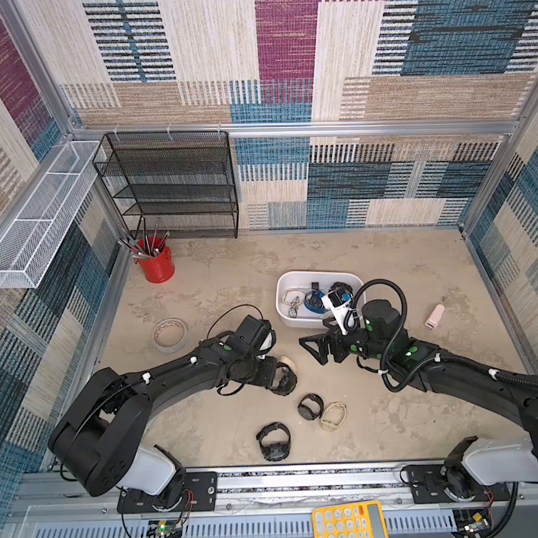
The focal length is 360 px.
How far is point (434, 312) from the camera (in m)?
0.981
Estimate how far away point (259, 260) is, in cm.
115.3
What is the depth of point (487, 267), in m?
1.159
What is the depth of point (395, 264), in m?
1.144
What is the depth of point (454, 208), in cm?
121.7
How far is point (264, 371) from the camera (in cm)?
79.5
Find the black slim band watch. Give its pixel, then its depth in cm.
(311, 407), 85.6 cm
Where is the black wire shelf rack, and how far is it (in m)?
(194, 193), 1.155 m
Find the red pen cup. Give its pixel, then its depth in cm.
(158, 268), 109.6 cm
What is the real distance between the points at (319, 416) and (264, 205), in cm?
67.4
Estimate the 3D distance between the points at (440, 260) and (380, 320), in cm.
61.1
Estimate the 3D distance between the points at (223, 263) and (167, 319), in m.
0.248
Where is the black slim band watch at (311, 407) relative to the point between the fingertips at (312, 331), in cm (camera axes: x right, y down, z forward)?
-0.1, 18.4, 2.1
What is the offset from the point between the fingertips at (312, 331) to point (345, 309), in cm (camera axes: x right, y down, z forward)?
6.1, -6.4, -9.2
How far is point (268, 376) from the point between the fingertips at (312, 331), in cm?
14.2
